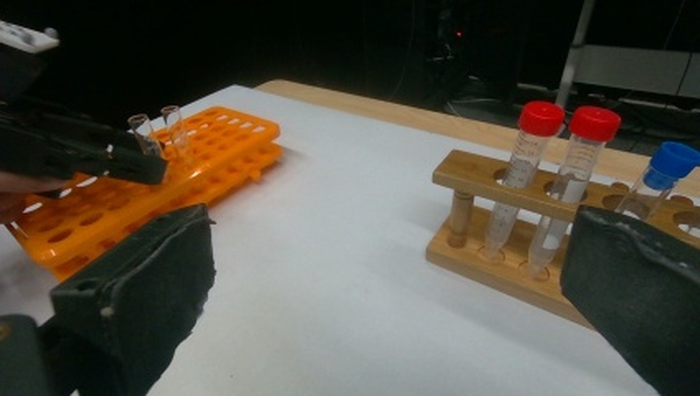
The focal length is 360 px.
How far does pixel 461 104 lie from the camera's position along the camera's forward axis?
1.939m

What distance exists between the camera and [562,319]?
0.235 metres

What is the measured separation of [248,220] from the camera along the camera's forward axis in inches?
13.54

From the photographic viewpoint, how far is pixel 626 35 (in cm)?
146.1

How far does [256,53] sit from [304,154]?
47.77 inches

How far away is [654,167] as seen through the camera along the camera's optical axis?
0.172 meters

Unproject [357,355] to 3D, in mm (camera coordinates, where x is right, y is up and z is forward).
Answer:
(6, -100, 228)

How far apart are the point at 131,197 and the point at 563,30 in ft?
6.747

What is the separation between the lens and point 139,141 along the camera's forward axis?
29.6cm

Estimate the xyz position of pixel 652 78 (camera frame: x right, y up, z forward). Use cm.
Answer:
(112.0, 44.3, 130.8)

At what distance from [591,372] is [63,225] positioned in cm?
38.6

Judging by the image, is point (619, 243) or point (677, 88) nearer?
point (619, 243)

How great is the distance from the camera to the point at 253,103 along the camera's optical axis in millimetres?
581

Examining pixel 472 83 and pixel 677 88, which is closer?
pixel 677 88

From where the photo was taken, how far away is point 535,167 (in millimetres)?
207

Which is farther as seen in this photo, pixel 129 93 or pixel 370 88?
pixel 370 88

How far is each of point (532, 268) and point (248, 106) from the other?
0.477 meters
